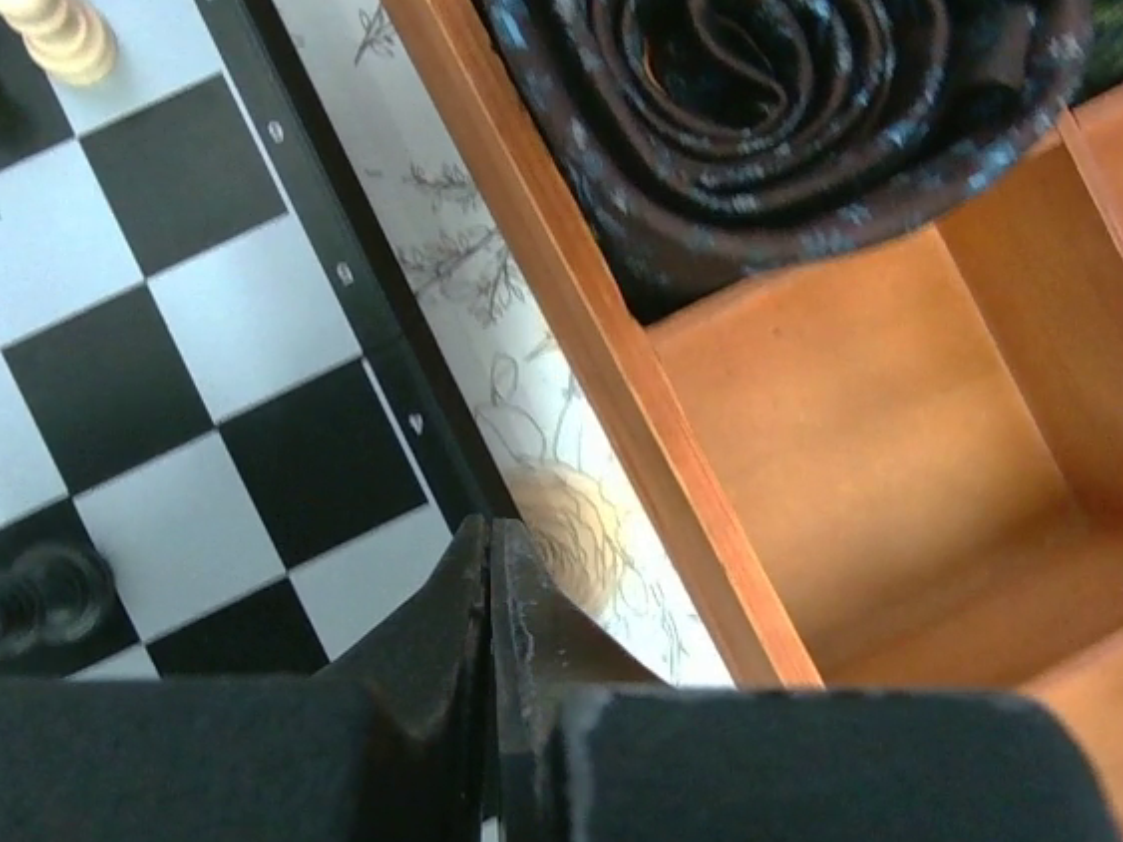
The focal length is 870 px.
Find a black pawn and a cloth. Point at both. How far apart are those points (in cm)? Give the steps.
Black pawn: at (40, 601), depth ≈ 14.9 cm
Cloth: at (786, 92), depth ≈ 16.2 cm
Offset in the image plane ≈ 16.4 cm
Depth offset = 16.2 − 14.9 = 1.3 cm
Total distance = √(offset in the image plane² + depth offset²) = √(16.4² + 1.3²) = 16.5 cm
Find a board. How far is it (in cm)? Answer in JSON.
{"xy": [94, 348], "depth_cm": 17.2}
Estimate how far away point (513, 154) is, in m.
0.143
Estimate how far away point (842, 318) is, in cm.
19.1
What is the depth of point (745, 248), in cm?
12.2
